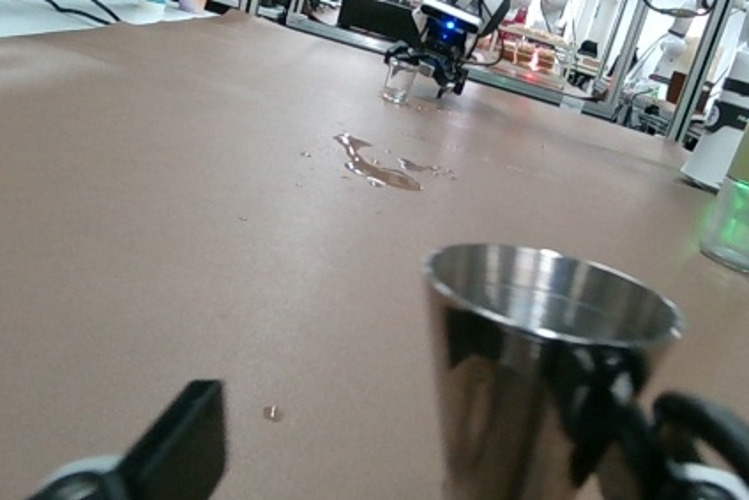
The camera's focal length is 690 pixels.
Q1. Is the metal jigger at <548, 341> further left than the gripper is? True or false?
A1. False.

